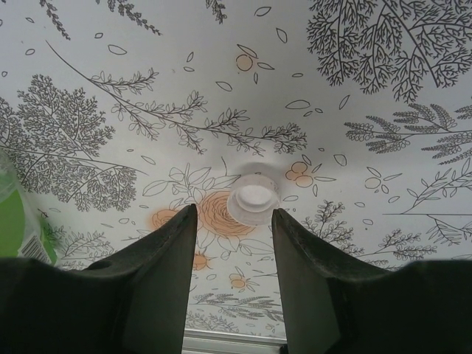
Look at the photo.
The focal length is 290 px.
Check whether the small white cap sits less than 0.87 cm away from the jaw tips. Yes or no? no
